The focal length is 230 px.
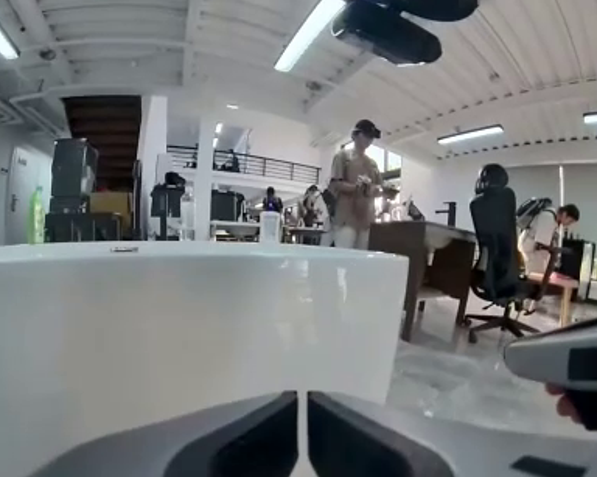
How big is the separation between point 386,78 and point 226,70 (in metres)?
2.141

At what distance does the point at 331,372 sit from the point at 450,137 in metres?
4.568

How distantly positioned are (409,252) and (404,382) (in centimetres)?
80.5

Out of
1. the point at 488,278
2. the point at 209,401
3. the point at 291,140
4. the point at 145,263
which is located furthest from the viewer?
the point at 291,140

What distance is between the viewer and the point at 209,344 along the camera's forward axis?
31.6 cm

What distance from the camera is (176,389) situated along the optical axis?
0.296 m

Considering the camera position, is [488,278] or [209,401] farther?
[488,278]

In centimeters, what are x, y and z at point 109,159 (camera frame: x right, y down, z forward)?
(-343.7, -157.7, 364.0)

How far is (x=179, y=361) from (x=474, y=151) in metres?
6.020

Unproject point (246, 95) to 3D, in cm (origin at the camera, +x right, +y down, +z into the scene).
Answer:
(-78.4, -220.4, 336.5)

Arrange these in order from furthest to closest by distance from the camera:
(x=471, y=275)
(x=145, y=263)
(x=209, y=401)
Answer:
(x=471, y=275)
(x=209, y=401)
(x=145, y=263)

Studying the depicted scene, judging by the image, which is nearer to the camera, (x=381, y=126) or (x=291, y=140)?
(x=381, y=126)

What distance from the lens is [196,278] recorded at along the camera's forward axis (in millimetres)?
305

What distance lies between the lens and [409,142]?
4605 millimetres

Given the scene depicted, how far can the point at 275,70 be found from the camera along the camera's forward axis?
9.582 ft

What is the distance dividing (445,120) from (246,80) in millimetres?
3250

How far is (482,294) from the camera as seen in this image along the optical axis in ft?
4.392

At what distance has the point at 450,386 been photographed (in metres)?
0.798

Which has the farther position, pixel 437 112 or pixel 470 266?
pixel 437 112

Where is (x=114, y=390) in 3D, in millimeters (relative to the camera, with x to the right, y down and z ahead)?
(-284, 219, 253)

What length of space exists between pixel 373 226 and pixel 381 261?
1269mm

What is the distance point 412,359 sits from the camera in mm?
1067

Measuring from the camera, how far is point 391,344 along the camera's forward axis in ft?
1.609
